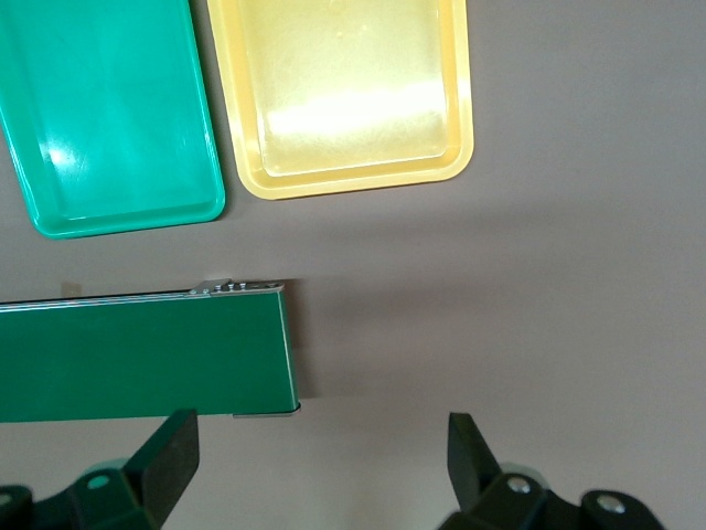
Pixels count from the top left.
Along the camera's viewing axis, point (468, 453) is 0.12 meters out.
Of the two, point (359, 462) and point (471, 230), the one nearest the camera is point (471, 230).
Relative to the camera, point (108, 321) sits at a depth of 0.50 meters.
The distance of point (471, 230) from point (64, 233) is about 0.50 meters.
